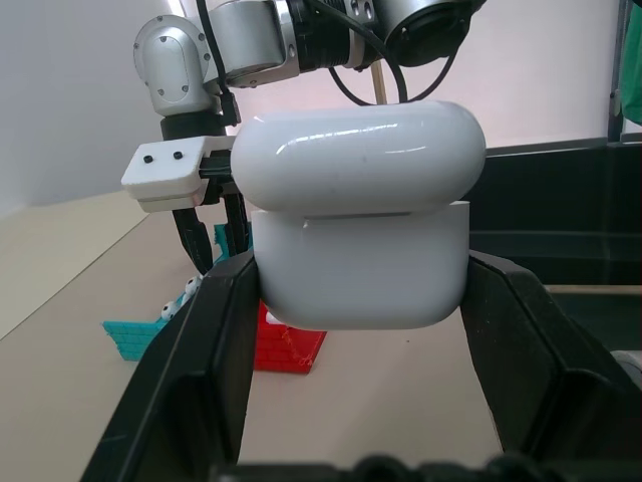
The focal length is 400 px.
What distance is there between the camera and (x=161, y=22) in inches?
10.96

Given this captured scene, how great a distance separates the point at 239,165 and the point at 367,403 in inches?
6.21

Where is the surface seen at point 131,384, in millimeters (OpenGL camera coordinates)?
(-29, -22, -61)

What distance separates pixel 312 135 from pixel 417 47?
0.251m

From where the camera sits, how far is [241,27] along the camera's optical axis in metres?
0.269

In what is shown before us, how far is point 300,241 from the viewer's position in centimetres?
8.7

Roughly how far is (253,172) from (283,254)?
0.022 metres

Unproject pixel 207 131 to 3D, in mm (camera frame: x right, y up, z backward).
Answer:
(-83, 83, -292)

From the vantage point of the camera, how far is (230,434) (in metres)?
0.066

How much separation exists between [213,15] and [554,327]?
0.951 ft

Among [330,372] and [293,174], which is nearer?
[293,174]

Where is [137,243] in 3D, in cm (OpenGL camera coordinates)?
(-22.6, 0.1, -49.2)

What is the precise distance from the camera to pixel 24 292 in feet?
1.421

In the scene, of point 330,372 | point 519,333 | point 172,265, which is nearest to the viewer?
point 519,333

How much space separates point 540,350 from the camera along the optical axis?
62 mm

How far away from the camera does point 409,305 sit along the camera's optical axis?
8.8cm

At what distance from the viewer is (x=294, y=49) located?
0.931 ft

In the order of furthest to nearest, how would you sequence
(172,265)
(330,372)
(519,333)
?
(172,265) → (330,372) → (519,333)

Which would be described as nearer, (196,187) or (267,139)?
(267,139)

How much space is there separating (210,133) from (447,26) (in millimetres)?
183

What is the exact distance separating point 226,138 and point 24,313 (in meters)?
0.284

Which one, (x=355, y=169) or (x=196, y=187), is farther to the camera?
(x=196, y=187)

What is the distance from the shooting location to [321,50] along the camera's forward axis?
0.966ft
